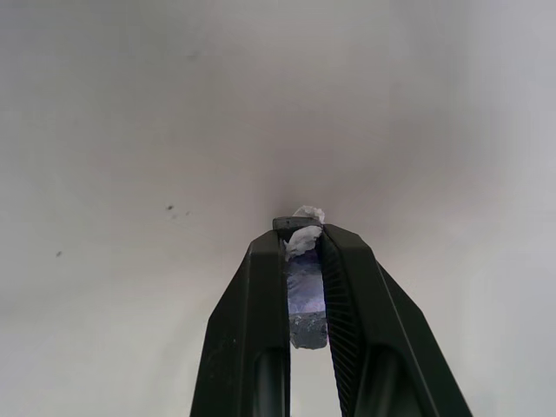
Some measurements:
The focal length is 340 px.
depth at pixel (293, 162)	10.9 centimetres.
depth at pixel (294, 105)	10.6 centimetres.
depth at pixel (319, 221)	10.2 centimetres.
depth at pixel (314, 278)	9.4 centimetres.
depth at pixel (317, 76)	10.6 centimetres.
